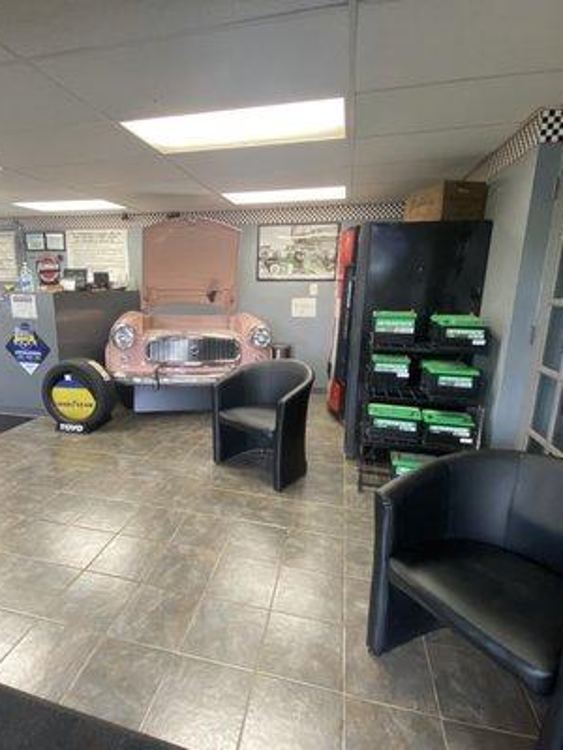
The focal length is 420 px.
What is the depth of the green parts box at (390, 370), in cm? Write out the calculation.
Edge pixels: (369, 372), (410, 373)
True size ≈ 25.9 cm
Size in the image = sqrt((410 - 369)^2 + (373 - 372)^2) = 41 px
Depth = focal length * true size / size in the image = 420 * 25.9 / 41 = 265.3 cm
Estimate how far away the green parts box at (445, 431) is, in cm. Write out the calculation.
Edge pixels: (422, 427), (476, 427)
True size ≈ 32.4 cm
Size in the image = 476 - 422 = 54 px
Depth = focal length * true size / size in the image = 420 * 32.4 / 54 = 252.0 cm
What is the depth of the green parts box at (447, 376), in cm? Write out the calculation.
Edge pixels: (421, 377), (480, 378)
True size ≈ 35.0 cm
Size in the image = sqrt((480 - 421)^2 + (378 - 377)^2) = 59 px
Depth = focal length * true size / size in the image = 420 * 35.0 / 59 = 249.2 cm
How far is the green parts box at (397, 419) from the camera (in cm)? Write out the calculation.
Edge pixels: (366, 422), (421, 422)
True size ≈ 33.8 cm
Size in the image = 421 - 366 = 55 px
Depth = focal length * true size / size in the image = 420 * 33.8 / 55 = 258.1 cm
